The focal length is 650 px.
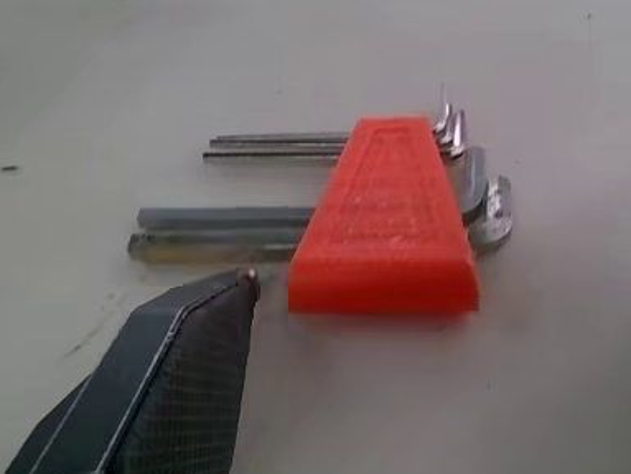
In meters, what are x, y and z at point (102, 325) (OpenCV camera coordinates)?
(-0.034, 0.014, 0.110)

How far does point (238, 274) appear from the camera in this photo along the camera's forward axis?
0.109 meters

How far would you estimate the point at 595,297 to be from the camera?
0.101 metres

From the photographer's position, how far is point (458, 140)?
0.130 m

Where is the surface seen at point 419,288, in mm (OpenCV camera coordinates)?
(16, 8, 99)

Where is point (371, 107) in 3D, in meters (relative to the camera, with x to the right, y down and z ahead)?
(0.012, -0.028, 0.141)

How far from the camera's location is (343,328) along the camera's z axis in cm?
10.4

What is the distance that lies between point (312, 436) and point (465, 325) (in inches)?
1.16

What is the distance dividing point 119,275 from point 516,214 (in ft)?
0.233

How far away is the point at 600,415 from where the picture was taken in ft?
0.288

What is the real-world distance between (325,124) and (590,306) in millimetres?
67

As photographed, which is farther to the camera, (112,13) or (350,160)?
(112,13)

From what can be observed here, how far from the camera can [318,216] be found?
11.0 cm

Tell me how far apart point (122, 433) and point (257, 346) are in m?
0.042

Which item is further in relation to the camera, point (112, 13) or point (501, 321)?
point (112, 13)

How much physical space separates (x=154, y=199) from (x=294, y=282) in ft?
0.136

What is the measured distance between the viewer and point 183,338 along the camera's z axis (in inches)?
3.05

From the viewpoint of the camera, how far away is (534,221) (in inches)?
4.46

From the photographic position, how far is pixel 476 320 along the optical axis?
0.101 m

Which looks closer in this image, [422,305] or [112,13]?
[422,305]
